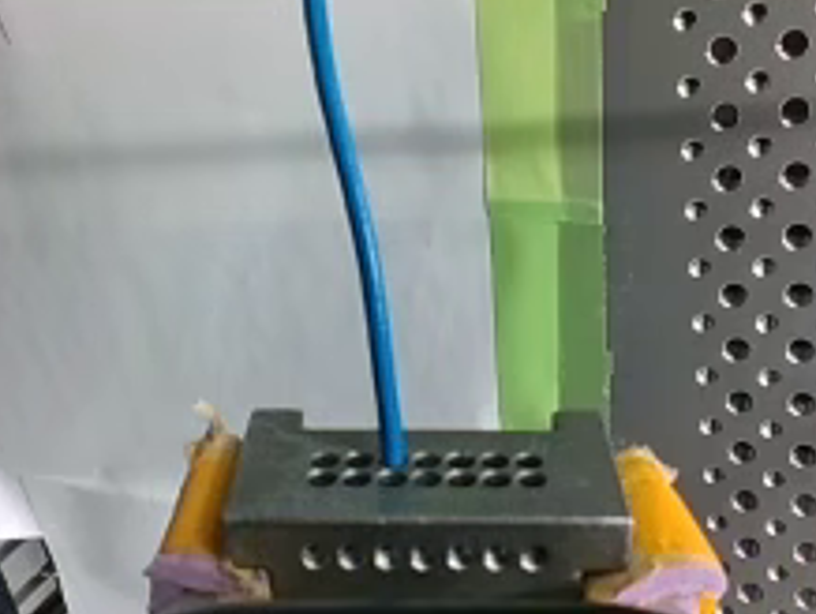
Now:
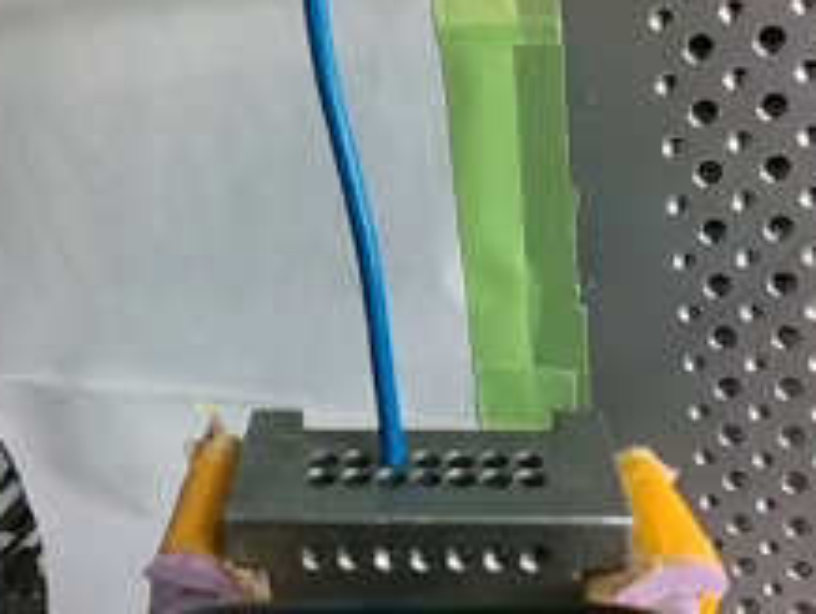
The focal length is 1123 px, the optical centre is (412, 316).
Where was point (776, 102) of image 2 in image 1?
[801, 290]
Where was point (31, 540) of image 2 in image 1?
out of view
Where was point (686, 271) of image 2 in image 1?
[711, 436]
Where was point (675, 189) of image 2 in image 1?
[703, 361]
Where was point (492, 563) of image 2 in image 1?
moved
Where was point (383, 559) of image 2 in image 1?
moved
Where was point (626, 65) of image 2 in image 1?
[662, 247]
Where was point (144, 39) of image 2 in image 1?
[213, 188]
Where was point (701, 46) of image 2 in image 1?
[733, 235]
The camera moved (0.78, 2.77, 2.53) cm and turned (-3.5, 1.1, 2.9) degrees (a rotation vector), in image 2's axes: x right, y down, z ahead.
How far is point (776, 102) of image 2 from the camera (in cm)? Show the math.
Match in image 1: (801, 290)
Lens distortion: small
With the camera's turn undone = (801, 290) rotated by (3.5, -1.1, -2.9) degrees = (775, 203)
Parallax in y = 203 − 102 = 101 px
Pixels from centre = 203 − 316 = -113 px
Depth = (focal length × move down − pixels from centre × move ahead) ÷ parallax = (1123 × 2.77 − (-113) × 2.53) ÷ 101 = (3110.71 − (-285.89)) ÷ 101 = 3396.6 ÷ 101 = 33.6 cm
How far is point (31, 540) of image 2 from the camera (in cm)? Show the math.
Match in image 1: out of view, so can't triangulate
Depth ≈ 60.6 cm
